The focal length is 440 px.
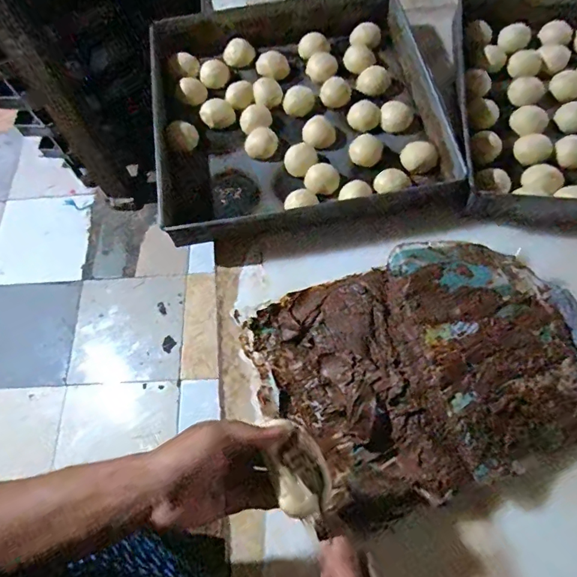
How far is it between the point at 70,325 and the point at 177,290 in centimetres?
44.3

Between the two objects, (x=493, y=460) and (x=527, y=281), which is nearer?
(x=493, y=460)

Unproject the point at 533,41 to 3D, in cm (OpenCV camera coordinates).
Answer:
(41.9, -42.3, 76.1)

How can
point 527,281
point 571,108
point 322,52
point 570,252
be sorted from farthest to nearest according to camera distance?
point 322,52
point 571,108
point 570,252
point 527,281

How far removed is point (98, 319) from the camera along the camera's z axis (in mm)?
1705

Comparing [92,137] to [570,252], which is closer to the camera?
[570,252]

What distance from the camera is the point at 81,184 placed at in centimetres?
205.6

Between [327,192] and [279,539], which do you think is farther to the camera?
[327,192]

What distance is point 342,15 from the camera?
785 millimetres

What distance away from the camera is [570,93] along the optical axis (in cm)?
71.7

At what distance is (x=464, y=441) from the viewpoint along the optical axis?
0.456 metres

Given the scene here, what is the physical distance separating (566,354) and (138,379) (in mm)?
1400

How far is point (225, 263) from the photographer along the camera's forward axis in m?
0.630

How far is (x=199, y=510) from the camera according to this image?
13.98 inches

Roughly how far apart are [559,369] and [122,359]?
146.3 cm

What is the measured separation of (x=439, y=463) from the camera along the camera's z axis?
1.497 feet

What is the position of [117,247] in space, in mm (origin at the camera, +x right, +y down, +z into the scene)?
(-731, -175, 1845)

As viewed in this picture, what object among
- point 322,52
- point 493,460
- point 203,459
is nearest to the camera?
point 203,459

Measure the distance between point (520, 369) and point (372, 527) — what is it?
234mm

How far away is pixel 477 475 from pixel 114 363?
1437 mm

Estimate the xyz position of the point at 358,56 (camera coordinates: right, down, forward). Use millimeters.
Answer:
(120, -401, 762)

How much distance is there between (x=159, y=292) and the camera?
1.728 metres

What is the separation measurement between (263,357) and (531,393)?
304mm
